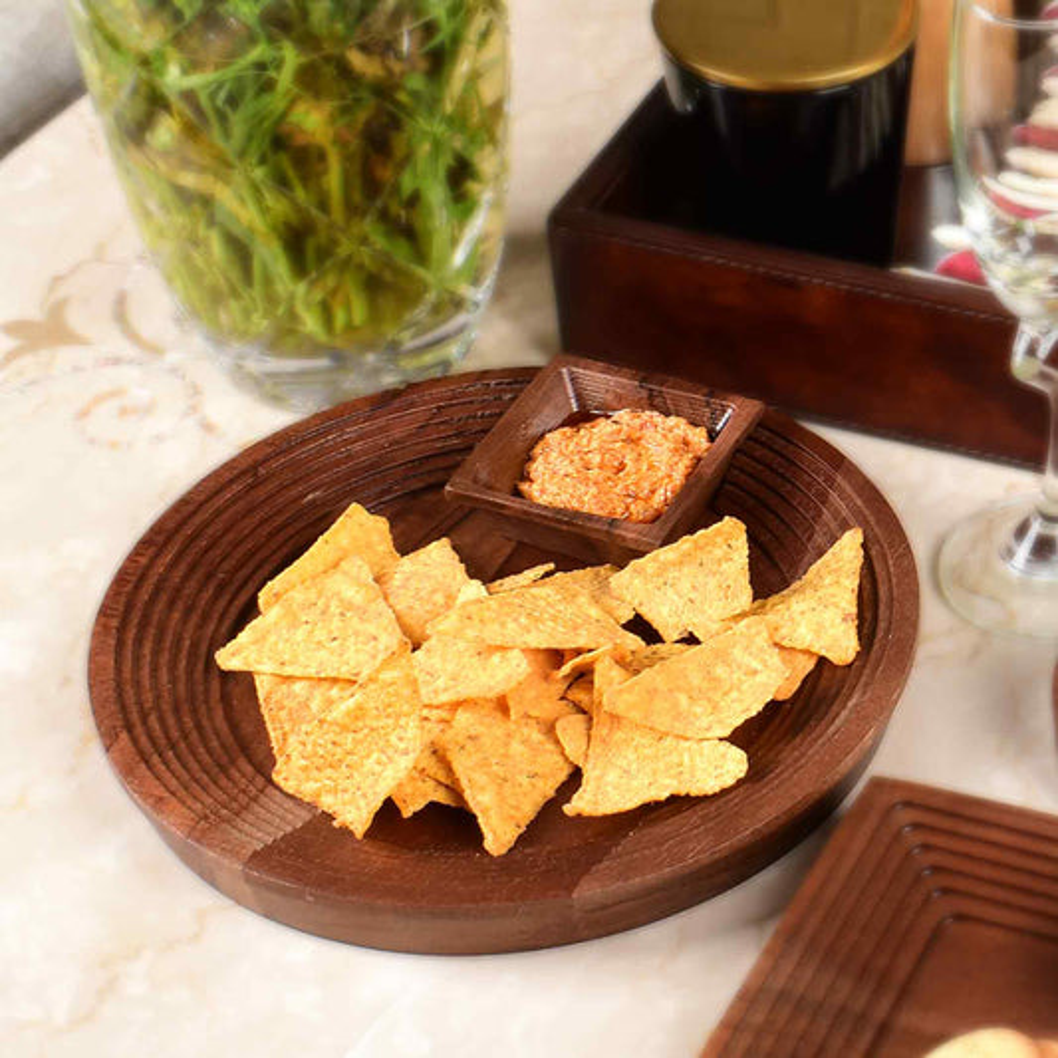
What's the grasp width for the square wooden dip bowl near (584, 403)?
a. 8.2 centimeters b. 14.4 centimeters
a
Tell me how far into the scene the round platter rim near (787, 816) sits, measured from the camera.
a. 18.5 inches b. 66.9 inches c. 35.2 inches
c
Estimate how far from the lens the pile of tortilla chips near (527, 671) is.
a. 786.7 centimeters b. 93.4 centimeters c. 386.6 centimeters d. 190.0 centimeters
b
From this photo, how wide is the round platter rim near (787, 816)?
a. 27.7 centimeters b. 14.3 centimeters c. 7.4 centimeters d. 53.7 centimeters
a
